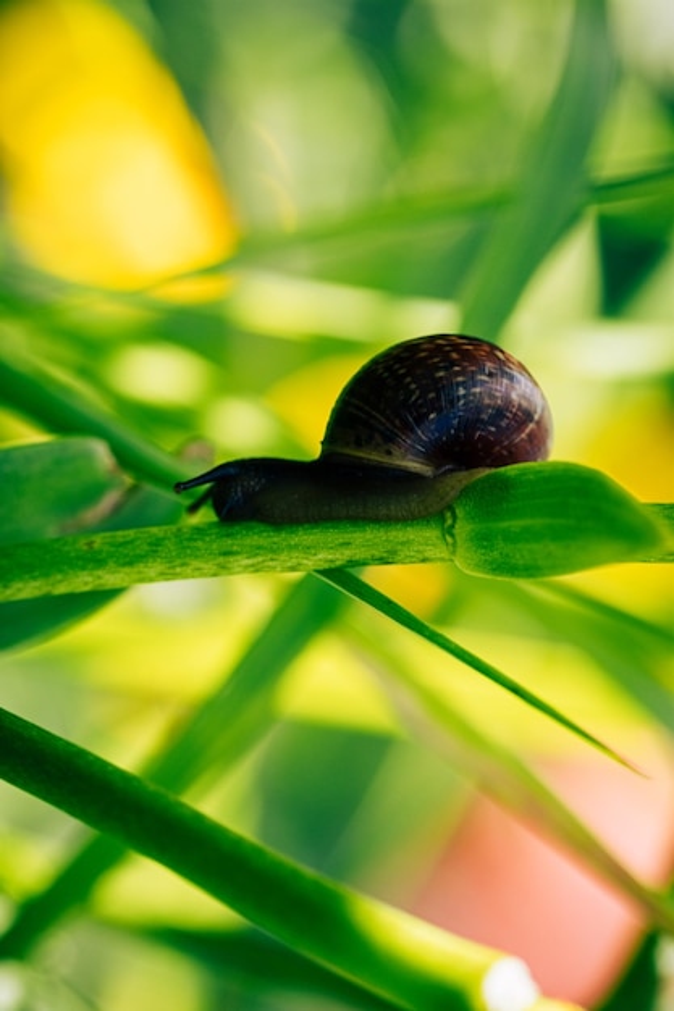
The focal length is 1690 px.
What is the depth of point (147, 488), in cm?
19.9
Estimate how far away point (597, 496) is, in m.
0.139
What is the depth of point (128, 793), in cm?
15.1
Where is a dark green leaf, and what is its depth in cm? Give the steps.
Location: (548, 522)
Edge pixels: (451, 524), (655, 520)
Size in pixels = √((655 - 451)² + (524 - 520)²) = 204 px
Actual size ≈ 1.8 cm
Depth = focal length × actual size / size in pixels = 1690 × 1.8 / 204 = 14.9 cm
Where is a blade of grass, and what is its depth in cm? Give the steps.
Location: (459, 653)
Edge pixels: (317, 572), (634, 766)
Size in pixels = √((634 - 317)² + (766 - 572)²) = 372 px
Actual size ≈ 3.4 cm
Depth = focal length × actual size / size in pixels = 1690 × 3.4 / 372 = 15.4 cm
